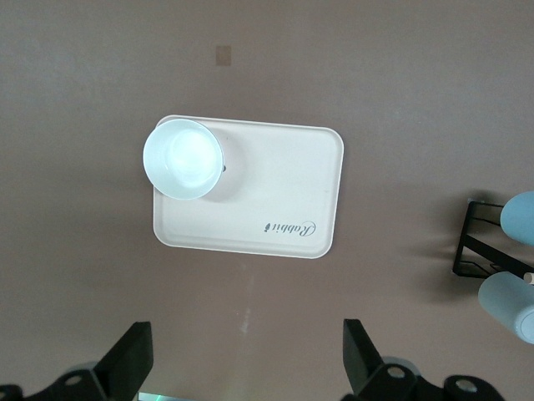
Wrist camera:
Q1. Say whether the light blue cup @ (518, 212) is less than 20 cm from the pincer tips. Reply YES or NO.
A1. NO

